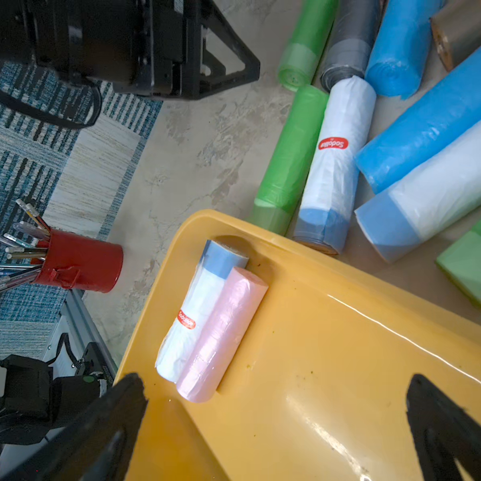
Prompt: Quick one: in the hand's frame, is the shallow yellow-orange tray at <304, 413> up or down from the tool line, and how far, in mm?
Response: down 142

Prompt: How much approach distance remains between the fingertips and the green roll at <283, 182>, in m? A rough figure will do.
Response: 0.21

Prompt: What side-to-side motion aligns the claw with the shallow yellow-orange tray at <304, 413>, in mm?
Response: right 25

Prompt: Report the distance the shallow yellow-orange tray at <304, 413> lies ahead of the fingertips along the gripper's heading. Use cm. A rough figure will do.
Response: 8

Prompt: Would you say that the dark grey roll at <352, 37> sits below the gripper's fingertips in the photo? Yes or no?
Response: No

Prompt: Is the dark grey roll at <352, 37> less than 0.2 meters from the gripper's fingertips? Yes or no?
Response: No

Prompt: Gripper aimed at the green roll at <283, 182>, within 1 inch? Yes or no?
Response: Yes

